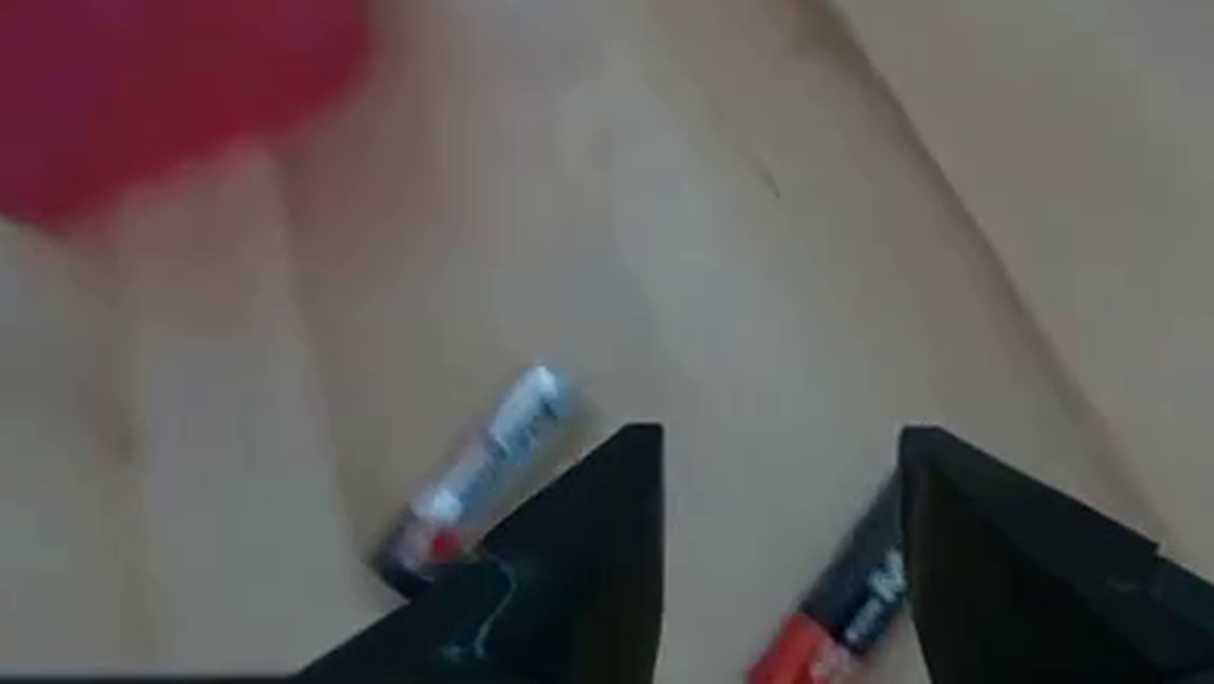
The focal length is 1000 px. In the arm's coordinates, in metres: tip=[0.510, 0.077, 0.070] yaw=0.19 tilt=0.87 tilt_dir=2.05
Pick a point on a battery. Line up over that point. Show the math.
Battery: pixel (836, 630)
Going straight down, the gripper lands at: (877, 565)
Gap right in the picture ≈ -0.008 m
Gap up in the picture ≈ -0.009 m
Picture right, in the arm's axes = (cos(yaw), sin(yaw)) = (cos(0.19), sin(0.19)) = (0.982, 0.189)
Picture up, in the arm's axes = (-sin(yaw), cos(yaw)) = (-0.189, 0.982)
Move = gap right × picture right + gap up × picture up = -0.008 × (0.982, 0.189) + (-0.009) × (-0.189, 0.982) = (-0.006, -0.010) m
Target = tip + move = (0.510, 0.077) + (-0.006, -0.010) = (0.504, 0.067) m
Distance to move = √((-0.006)² + (-0.010)²) = 0.012 m
Already lined up (within 0.02 m)? 0.012 < 0.02, so yes
